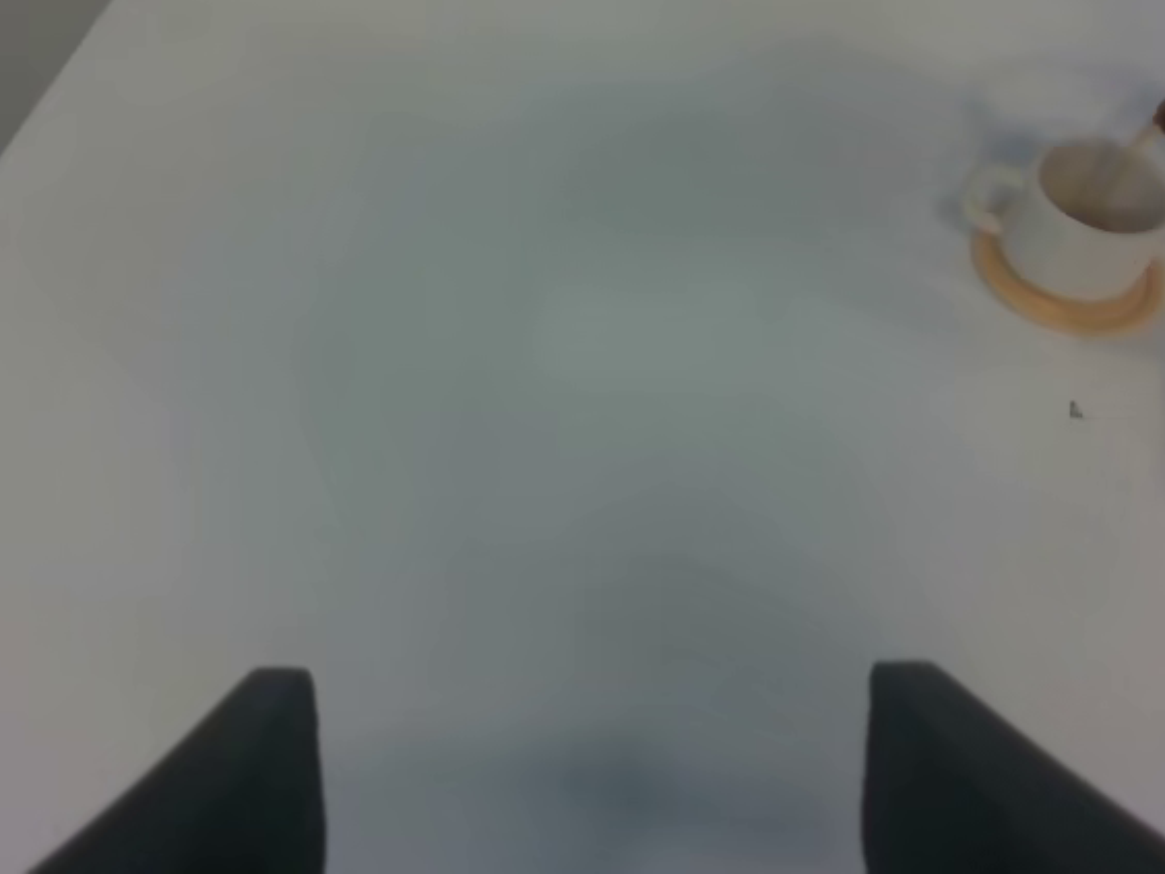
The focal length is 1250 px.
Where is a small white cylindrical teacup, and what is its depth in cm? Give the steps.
Pixel: (1093, 215)
Opposite edges: (1013, 269), (1131, 151)
Span in the image = √((1131 - 1013)² + (269 - 151)²) = 167 px
Real span ≈ 6.1 cm
Depth = focal length × real span / span in the image = 1250 × 6.1 / 167 = 45.7 cm
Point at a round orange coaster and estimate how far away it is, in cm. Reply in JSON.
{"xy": [1081, 317], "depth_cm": 47.8}
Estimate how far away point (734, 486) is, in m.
0.43
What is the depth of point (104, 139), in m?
0.52
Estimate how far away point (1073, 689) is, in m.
0.39
